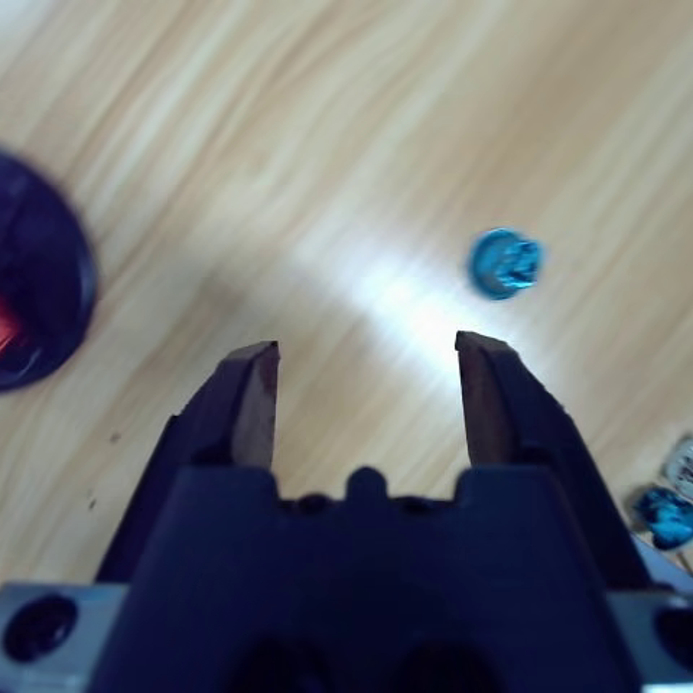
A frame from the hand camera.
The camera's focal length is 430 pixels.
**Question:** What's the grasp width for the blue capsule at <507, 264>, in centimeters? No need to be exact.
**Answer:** 3 centimeters.

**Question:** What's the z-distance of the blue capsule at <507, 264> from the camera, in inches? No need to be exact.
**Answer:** 8 inches.

